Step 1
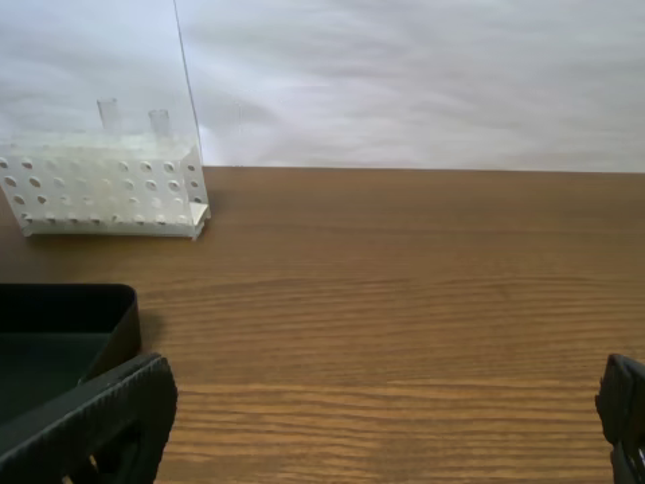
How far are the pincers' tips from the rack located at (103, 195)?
44.3 cm.
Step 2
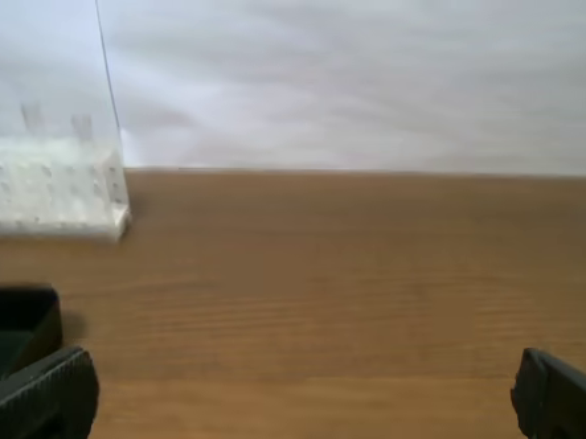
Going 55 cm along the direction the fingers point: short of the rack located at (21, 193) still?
No.
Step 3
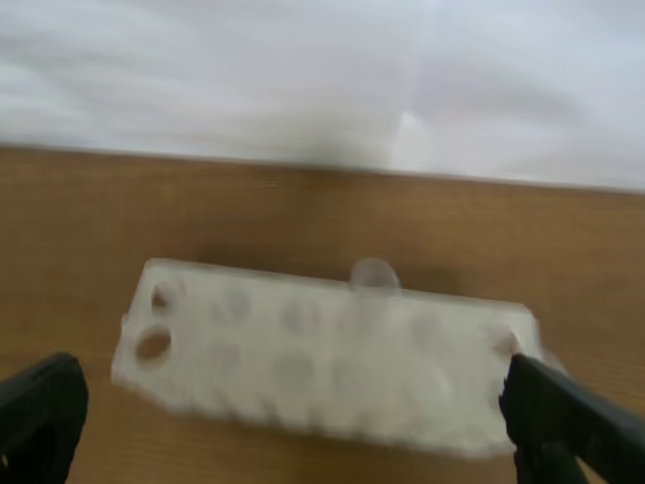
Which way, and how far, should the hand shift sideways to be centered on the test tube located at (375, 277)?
4.4 cm right.
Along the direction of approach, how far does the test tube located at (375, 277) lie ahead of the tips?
17.6 cm.
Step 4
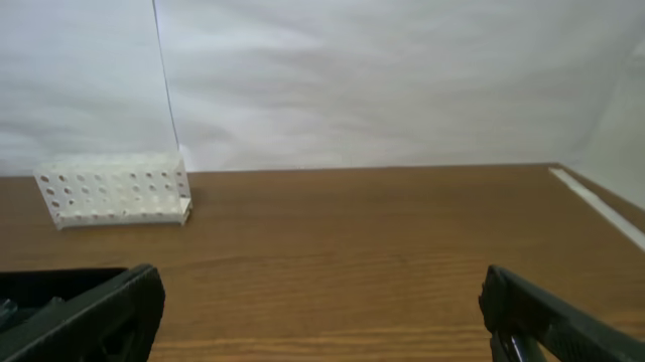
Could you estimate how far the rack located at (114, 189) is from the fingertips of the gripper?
44.5 cm.
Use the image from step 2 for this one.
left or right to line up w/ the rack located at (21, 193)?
Left.
